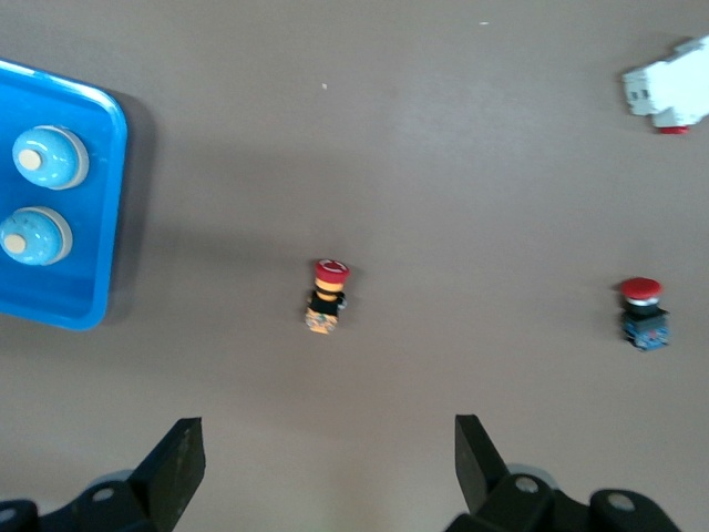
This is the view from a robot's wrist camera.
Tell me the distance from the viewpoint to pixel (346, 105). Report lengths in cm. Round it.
It's roughly 44 centimetres from the lens.
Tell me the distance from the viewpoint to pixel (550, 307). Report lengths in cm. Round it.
It's roughly 50 centimetres from the lens.
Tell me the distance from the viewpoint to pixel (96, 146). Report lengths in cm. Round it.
It's roughly 45 centimetres from the lens.
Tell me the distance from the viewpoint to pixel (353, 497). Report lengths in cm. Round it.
It's roughly 58 centimetres from the lens.
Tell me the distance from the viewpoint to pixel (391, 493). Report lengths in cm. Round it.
It's roughly 58 centimetres from the lens.
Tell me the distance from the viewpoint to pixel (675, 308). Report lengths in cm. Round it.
It's roughly 50 centimetres from the lens.
